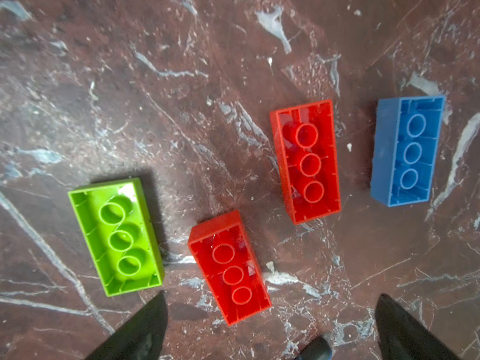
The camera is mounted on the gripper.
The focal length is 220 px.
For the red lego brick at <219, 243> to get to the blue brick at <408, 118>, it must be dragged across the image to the right.
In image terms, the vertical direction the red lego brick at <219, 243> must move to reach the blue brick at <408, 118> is up.
